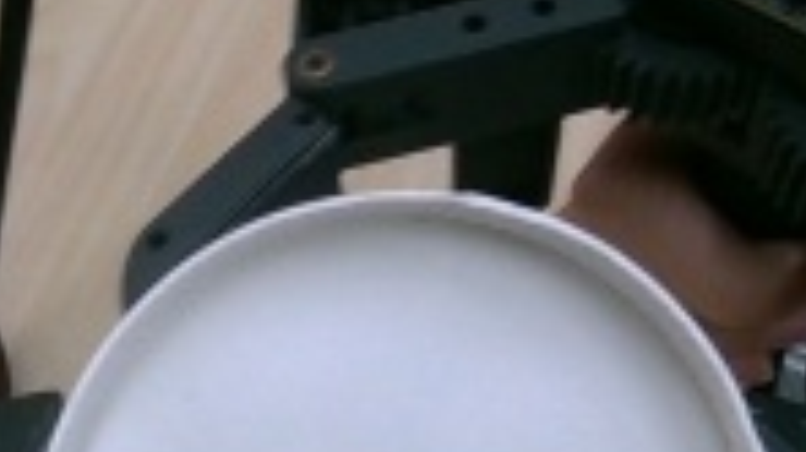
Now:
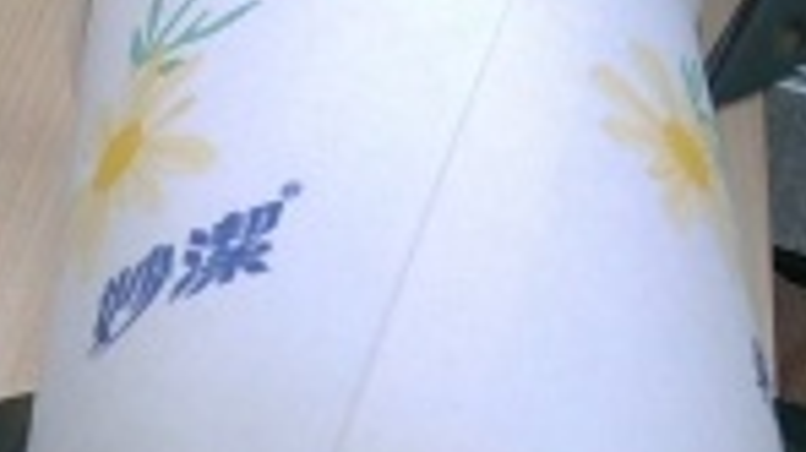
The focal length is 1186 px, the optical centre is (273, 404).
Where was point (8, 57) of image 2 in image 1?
hidden
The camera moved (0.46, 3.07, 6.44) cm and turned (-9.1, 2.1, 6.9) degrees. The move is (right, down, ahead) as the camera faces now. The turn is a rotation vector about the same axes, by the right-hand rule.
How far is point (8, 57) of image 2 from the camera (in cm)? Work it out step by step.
In image 1: hidden, so can't triangulate
Depth by eye ≈ 22.7 cm
